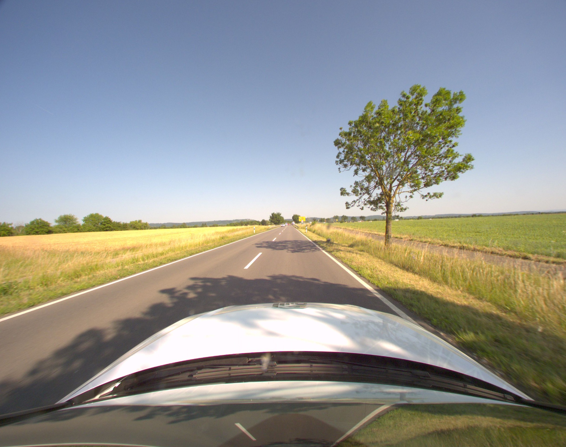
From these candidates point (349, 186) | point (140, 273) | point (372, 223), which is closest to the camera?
point (140, 273)

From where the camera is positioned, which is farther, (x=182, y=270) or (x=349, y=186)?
(x=349, y=186)

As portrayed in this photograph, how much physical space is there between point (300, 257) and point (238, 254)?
134 inches

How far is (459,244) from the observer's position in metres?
12.5

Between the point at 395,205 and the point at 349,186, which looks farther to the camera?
the point at 349,186

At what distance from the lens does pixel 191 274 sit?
658 centimetres

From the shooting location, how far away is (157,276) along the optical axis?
6412mm

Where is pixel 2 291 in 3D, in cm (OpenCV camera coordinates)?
(-707, 169, 526)

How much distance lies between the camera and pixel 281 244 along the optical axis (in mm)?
16023

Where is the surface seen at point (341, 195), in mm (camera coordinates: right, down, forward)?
(2842, -1359, 11034)

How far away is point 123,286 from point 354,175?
11.2 meters

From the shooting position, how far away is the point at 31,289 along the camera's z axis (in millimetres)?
5865

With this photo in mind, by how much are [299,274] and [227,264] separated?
3200 mm

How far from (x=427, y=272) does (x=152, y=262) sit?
395 inches

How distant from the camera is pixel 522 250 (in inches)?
399

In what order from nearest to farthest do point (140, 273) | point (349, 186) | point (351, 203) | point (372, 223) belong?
point (140, 273) < point (349, 186) < point (351, 203) < point (372, 223)

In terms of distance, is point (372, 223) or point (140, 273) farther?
point (372, 223)

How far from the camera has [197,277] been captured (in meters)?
6.22

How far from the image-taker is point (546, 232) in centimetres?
1601

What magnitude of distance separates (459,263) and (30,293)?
11.3 metres

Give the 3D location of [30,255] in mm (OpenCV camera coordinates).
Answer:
(-17273, 2193, 14232)

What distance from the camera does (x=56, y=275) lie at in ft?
22.2

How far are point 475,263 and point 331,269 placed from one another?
4.29 m
